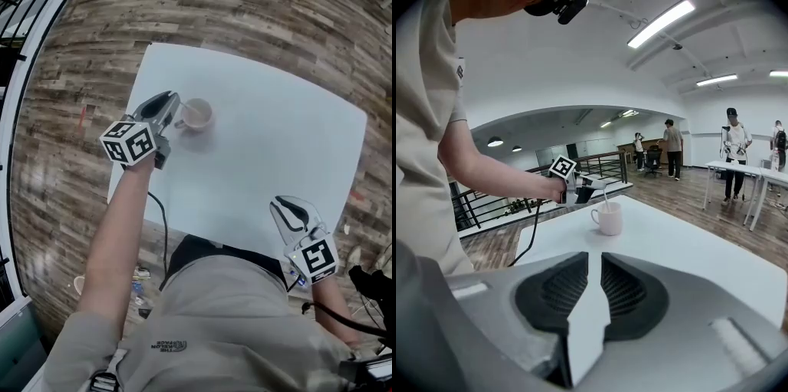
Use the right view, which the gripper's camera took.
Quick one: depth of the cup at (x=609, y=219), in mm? 359 mm
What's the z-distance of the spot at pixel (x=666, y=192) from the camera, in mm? 2344 mm
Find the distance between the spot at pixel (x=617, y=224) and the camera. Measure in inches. 14.4 in
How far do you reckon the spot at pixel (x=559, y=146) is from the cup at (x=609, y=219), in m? 6.395 m
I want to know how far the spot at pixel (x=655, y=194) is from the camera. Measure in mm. 2358 mm
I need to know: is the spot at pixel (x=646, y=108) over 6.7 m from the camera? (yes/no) no
